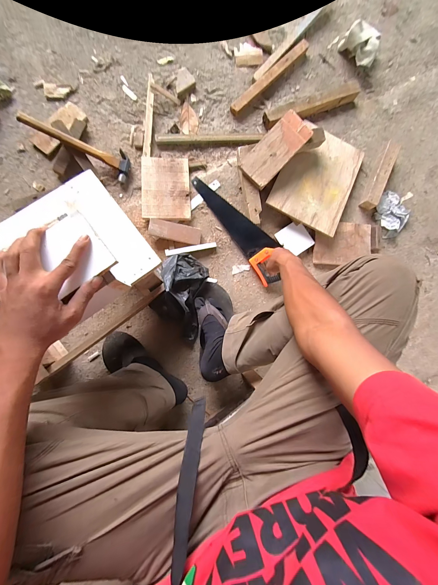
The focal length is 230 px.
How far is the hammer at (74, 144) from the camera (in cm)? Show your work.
Opposite edges: (18, 112), (127, 179)
True span across the line of sight ≈ 36.2 cm
Apparent span = √((127 - 18)² + (179 - 112)²) = 128 px
Distance from the camera = focal length · true span / apparent span = 230 · 36.2 / 128 = 65.0 cm
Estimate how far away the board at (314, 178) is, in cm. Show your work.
Opposite edges: (336, 136), (295, 222)
True span across the line of sight ≈ 30.6 cm
Apparent span = √((336 - 295)² + (222 - 136)²) = 95 px
Distance from the camera = focal length · true span / apparent span = 230 · 30.6 / 95 = 74.1 cm
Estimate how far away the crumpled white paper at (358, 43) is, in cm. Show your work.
Opposite edges: (379, 32), (356, 65)
True span across the line of sight ≈ 14.1 cm
Apparent span = √((379 - 356)² + (65 - 32)²) = 40 px
Distance from the camera = focal length · true span / apparent span = 230 · 14.1 / 40 = 81.1 cm
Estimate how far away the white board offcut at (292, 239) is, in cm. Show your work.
Opposite edges: (285, 226), (303, 252)
True span across the line of sight ≈ 10.1 cm
Apparent span = √((303 - 285)² + (252 - 226)²) = 32 px
Distance from the camera = focal length · true span / apparent span = 230 · 10.1 / 32 = 72.6 cm
